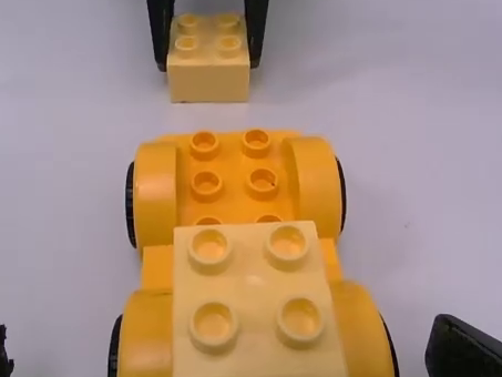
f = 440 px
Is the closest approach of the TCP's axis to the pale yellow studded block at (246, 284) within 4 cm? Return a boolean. true
